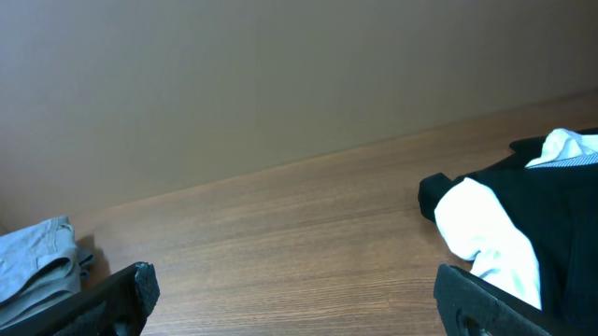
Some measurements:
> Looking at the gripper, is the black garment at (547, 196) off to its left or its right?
Right, that's it.
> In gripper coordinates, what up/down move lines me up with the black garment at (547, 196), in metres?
It's 0.091 m down in the gripper's frame.
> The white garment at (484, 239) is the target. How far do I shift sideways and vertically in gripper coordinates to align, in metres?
You'd move 0.176 m right and 0.109 m down.
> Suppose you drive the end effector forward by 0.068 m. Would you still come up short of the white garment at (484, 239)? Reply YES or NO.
YES
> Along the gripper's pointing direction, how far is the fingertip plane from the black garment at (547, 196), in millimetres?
Close to 208 mm.
